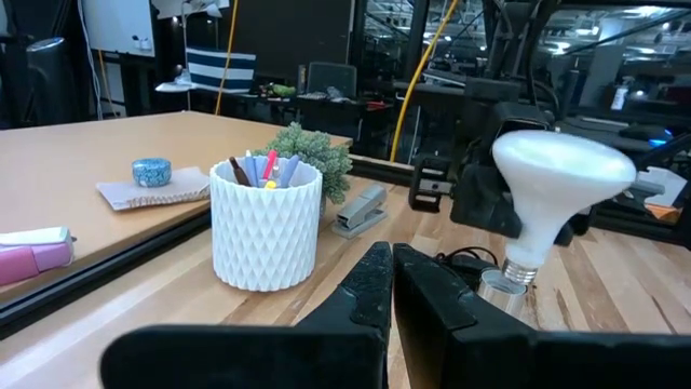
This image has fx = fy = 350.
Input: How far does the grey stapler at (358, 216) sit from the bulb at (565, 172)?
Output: 334 millimeters
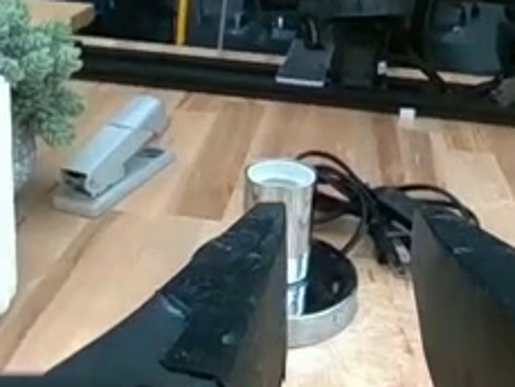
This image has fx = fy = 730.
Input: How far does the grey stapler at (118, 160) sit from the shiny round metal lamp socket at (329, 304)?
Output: 206 millimeters
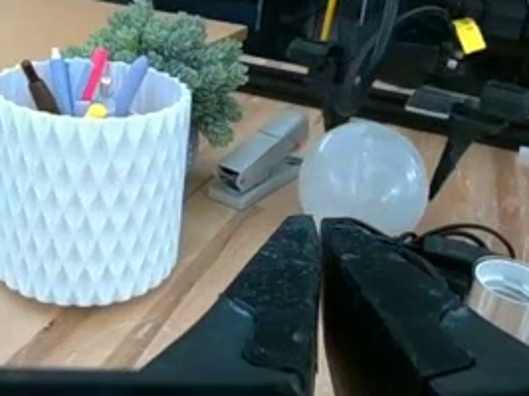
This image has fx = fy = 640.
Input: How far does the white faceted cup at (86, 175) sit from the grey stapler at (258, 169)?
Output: 216 millimeters
